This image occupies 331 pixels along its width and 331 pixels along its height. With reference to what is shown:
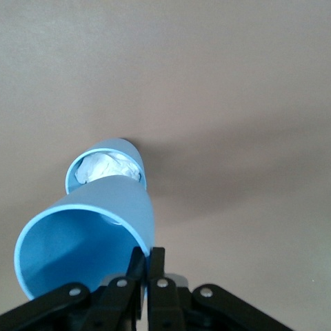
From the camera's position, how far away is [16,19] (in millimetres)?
303

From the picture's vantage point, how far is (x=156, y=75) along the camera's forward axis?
33.0 centimetres

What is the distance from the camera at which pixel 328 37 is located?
32.6 centimetres

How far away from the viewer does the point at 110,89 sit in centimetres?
33.2

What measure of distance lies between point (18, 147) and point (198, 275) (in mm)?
324

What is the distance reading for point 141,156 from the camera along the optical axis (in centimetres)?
35.9

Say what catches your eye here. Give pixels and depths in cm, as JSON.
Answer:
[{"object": "standing blue cup", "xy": [105, 169], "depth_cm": 27.5}]

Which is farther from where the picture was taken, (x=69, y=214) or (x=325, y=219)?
(x=325, y=219)

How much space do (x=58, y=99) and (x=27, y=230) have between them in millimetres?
233

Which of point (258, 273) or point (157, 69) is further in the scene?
point (258, 273)

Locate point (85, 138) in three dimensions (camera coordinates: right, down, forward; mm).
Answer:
(-105, -35, 348)

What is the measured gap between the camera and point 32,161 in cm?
35.3

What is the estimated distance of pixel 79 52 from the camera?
31.7 cm

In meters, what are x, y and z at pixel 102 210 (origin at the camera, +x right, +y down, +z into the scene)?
(-0.033, 0.024, 0.140)

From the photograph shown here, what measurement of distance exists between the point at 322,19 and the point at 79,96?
0.312m

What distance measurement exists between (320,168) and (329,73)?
13.0 cm

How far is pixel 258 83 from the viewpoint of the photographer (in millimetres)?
338

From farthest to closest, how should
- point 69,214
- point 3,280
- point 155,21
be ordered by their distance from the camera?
1. point 3,280
2. point 155,21
3. point 69,214
